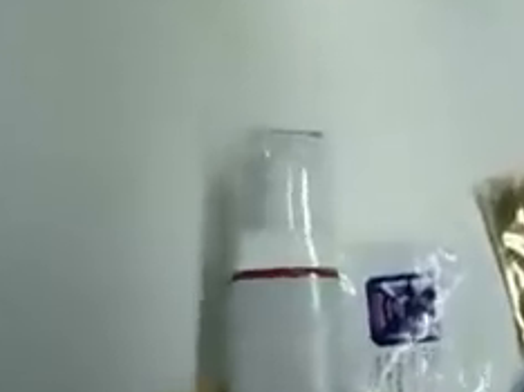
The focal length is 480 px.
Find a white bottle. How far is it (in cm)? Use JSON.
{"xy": [289, 384], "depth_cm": 10.5}
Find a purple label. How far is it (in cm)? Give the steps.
Position in the image: (399, 299)
Edge pixels: (399, 274), (406, 343)
Size in the image = √((406 − 399)² + (343 − 274)²) = 69 px
True size ≈ 2.2 cm
Depth = focal length × true size / size in the image = 480 × 2.2 / 69 = 15.3 cm
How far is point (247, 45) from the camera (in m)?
0.18
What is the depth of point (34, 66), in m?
0.16
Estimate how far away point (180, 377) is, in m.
0.13
